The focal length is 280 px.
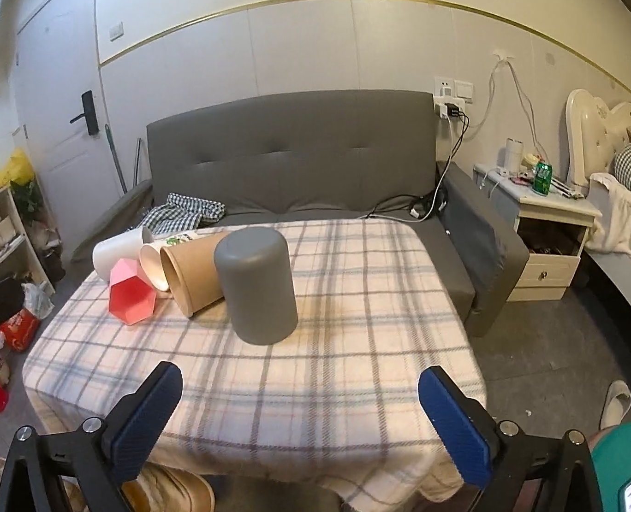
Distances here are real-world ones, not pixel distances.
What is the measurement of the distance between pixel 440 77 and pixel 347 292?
1.03 meters

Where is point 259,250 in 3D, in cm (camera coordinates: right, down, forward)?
(-4.7, -0.5, 23.5)

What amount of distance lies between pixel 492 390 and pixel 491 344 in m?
0.18

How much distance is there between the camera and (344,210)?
3.397ft

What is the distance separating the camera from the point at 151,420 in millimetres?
69

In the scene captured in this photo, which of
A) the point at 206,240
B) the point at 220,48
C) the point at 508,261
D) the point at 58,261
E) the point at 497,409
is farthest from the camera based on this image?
the point at 58,261

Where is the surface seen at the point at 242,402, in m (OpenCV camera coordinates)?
(-0.063, 0.126, 0.216)

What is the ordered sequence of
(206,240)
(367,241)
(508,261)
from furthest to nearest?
(508,261) > (367,241) > (206,240)

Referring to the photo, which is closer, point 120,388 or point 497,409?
point 120,388

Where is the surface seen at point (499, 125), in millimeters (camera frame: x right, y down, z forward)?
(787, -576, 937)

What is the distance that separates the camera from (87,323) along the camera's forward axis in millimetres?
304

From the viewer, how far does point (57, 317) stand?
1.034ft

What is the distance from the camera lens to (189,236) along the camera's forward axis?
1.271ft

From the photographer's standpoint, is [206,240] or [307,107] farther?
[307,107]

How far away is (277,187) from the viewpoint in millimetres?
1039

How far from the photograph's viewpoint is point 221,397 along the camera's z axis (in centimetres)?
21.9

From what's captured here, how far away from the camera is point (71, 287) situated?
4.299ft

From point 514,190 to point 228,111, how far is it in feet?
3.43

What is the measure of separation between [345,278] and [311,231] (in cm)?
14.3

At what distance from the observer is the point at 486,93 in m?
0.88

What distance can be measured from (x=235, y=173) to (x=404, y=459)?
1052 millimetres

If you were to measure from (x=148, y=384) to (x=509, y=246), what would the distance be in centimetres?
69.2

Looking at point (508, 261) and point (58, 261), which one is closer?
point (508, 261)
